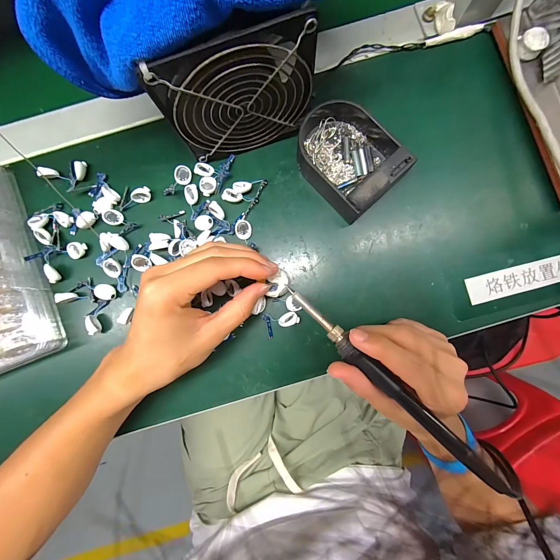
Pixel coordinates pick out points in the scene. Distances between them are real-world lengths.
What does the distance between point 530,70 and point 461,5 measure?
0.093 m

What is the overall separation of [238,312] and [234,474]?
1.014 ft

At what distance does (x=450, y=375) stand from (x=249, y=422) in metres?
0.303

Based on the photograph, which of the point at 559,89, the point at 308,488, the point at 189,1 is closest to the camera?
the point at 189,1

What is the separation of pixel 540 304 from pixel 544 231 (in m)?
0.076

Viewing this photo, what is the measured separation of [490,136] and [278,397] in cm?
44.0

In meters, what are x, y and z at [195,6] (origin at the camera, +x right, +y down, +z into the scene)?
(-0.045, -0.146, 0.148)

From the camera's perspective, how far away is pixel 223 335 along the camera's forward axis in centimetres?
22.4

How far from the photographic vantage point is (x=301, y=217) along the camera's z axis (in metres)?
0.281

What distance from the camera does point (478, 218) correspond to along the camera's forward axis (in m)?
0.274

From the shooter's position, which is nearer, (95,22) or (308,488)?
(95,22)

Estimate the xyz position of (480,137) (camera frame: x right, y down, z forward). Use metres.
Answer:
(0.204, -0.145, 0.280)

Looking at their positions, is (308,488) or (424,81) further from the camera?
(308,488)

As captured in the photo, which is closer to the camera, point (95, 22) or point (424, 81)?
point (95, 22)

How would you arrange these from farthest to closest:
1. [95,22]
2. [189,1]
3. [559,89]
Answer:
1. [559,89]
2. [95,22]
3. [189,1]

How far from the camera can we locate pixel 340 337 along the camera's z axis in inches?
8.84

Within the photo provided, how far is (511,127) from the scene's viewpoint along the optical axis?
11.08 inches

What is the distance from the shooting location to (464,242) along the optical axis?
0.271 meters

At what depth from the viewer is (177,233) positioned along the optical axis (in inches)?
10.67

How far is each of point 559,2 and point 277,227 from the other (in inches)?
12.46

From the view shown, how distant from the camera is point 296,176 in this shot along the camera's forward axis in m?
0.283

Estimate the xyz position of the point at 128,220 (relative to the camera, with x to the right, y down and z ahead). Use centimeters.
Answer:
(-15.2, -6.0, 28.5)

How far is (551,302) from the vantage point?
0.866 ft
